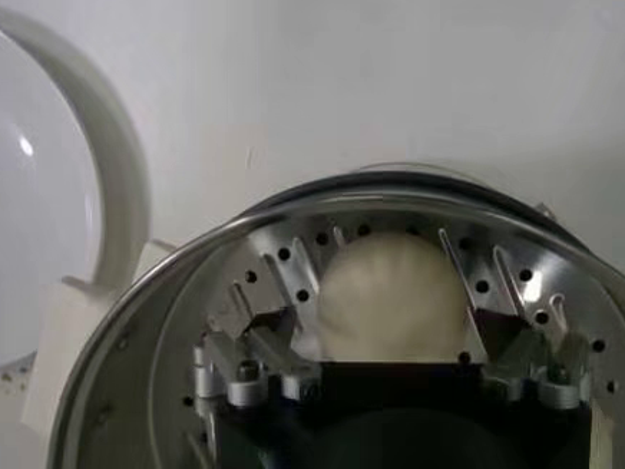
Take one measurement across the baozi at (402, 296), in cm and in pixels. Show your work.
Real size ≈ 7.3 cm
Edge pixels: (314, 296), (466, 296)
Apparent size = 466 - 314 = 152 px
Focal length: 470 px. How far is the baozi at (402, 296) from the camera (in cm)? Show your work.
Distance = focal length × real size / apparent size = 470 × 7.3 / 152 = 22.6 cm
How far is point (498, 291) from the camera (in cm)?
24.7
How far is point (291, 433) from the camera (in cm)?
10.8
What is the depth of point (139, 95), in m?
0.39
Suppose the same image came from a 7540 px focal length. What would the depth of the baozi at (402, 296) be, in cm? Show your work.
Distance = focal length × real size / apparent size = 7540 × 7.3 / 152 = 362.1 cm
